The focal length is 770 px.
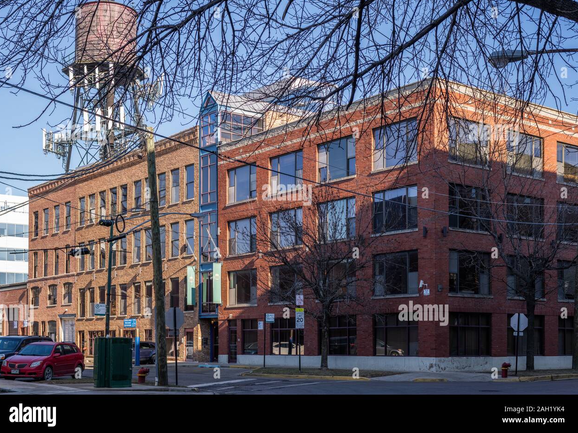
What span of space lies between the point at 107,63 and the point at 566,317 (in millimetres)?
39213

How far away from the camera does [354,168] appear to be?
135 ft

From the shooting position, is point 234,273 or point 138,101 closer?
point 138,101

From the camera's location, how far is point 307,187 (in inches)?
1633

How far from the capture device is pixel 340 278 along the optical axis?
3692 cm

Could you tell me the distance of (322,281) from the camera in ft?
121

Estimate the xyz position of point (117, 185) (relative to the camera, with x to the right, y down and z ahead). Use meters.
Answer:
(-13.15, -2.37, 59.24)

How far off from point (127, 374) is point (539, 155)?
2618 cm

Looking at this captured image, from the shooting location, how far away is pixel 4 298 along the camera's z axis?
7519 cm

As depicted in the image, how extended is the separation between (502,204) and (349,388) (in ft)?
48.8

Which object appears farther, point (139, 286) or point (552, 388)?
point (139, 286)

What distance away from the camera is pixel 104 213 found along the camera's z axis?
60.4 m

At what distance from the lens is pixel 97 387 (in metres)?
23.6

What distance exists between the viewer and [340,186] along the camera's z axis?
1612 inches

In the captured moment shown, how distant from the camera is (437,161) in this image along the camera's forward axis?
83.3ft

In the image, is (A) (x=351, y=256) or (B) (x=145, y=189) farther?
(B) (x=145, y=189)

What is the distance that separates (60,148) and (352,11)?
5965 cm

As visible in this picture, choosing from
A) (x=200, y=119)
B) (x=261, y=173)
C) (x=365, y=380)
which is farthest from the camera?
(x=261, y=173)

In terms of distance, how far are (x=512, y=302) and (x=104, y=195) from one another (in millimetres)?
34034

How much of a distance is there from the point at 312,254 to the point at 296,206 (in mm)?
5136

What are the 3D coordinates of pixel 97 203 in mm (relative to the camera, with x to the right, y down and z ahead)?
(-15289, -1034, 61738)

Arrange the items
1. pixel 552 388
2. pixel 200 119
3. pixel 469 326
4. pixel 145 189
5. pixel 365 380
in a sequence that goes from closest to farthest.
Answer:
pixel 200 119 → pixel 552 388 → pixel 365 380 → pixel 469 326 → pixel 145 189

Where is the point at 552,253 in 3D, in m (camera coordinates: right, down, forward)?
(12.07, 1.69, 35.47)
